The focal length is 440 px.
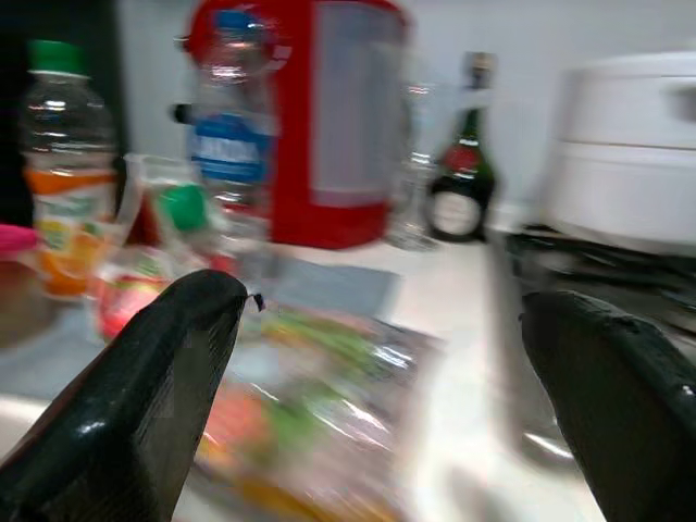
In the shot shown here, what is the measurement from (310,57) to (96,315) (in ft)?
1.120

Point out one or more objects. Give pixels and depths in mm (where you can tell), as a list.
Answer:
- water bottle (235, 163)
- salad bag (326, 380): 201 mm
- juice bottle (65, 186): 313 mm
- dark bottle (462, 186): 553 mm

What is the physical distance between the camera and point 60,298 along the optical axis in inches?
13.01

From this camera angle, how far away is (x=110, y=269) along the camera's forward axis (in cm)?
26.0

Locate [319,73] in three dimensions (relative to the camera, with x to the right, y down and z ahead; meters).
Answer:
(-0.030, -0.197, 0.471)

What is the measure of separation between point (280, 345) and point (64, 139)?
22.2cm

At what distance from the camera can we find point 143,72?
814 mm

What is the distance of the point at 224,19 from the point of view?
305 mm

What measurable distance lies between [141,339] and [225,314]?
0.080ft

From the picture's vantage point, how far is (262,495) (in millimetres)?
153

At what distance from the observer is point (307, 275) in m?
0.418

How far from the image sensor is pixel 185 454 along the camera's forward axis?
0.248ft

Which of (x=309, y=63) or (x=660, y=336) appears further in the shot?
(x=309, y=63)

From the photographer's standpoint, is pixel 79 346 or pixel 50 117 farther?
pixel 50 117

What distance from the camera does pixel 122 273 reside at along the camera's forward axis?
10.38 inches

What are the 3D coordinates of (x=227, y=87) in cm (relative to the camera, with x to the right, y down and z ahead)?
(-8.3, -11.8, 30.4)

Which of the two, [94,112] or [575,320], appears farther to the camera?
[94,112]

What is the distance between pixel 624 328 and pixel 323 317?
8.24 inches
